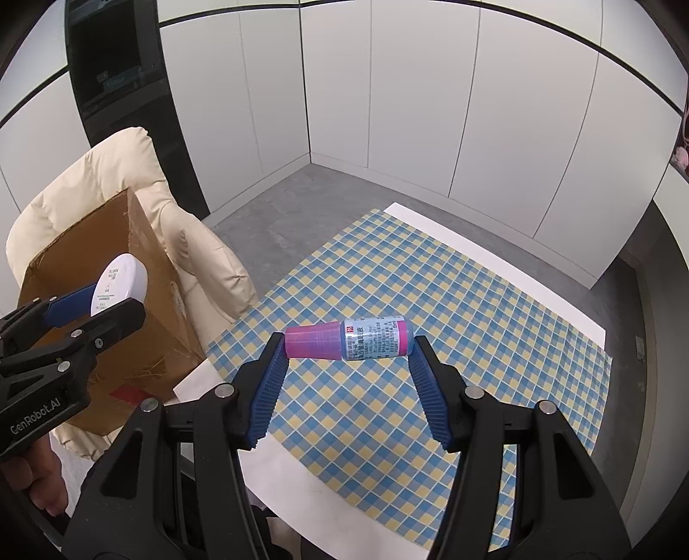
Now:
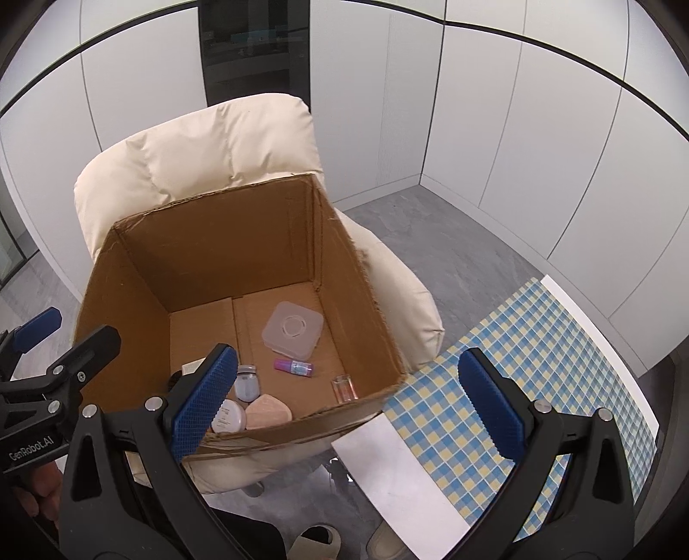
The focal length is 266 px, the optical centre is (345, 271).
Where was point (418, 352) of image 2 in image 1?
[231, 300]
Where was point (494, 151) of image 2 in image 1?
[366, 110]
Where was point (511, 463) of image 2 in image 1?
[344, 397]
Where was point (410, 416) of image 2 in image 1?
[227, 357]
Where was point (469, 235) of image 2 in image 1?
[363, 196]
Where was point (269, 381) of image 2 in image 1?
hidden
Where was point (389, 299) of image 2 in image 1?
[201, 262]
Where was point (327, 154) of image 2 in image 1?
[206, 161]
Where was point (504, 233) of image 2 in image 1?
[398, 184]
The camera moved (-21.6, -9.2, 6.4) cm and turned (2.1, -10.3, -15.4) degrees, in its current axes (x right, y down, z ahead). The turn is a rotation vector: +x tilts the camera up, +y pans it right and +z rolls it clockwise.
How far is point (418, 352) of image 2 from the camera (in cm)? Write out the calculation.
Same point in image 1: (231, 300)
Lens distortion: too large to triangulate
Estimated depth ≈ 34.9 cm
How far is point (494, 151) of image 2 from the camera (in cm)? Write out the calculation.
Same point in image 1: (366, 110)
Lens distortion: too large to triangulate
Estimated depth ≈ 105.2 cm
